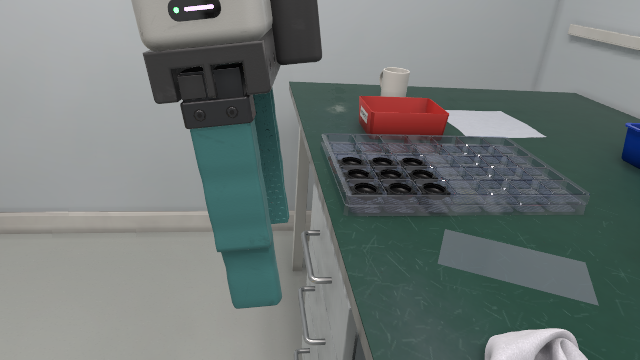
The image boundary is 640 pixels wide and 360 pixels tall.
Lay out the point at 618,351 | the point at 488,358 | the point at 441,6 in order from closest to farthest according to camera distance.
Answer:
the point at 488,358
the point at 618,351
the point at 441,6

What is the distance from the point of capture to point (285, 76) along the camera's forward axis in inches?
69.03

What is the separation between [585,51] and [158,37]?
184.5cm

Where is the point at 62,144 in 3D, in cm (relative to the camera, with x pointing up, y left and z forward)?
(14.0, 101.9, 175.2)

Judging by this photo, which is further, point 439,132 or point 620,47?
point 620,47

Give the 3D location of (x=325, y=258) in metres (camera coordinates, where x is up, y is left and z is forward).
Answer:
(-0.155, -0.011, 0.876)

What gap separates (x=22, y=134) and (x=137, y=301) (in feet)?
2.637

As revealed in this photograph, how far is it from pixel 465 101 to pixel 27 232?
183.4 cm

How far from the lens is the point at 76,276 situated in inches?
65.36

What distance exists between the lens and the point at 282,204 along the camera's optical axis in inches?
11.67

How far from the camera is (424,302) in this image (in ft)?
1.763

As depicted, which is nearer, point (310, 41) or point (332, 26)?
point (310, 41)

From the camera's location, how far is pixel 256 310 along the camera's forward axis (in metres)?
1.566

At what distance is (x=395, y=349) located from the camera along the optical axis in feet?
1.531

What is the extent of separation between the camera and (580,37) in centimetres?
165.6

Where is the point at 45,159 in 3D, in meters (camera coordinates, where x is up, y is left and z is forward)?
(0.082, 1.096, 1.769)

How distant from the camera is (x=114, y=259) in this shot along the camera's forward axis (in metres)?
1.768

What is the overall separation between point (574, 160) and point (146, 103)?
146.9 cm

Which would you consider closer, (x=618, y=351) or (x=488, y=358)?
(x=488, y=358)

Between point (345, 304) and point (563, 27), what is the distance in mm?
1612

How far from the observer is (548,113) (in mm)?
1377

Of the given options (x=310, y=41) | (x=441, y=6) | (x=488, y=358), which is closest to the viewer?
(x=310, y=41)

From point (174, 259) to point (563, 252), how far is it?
1498mm
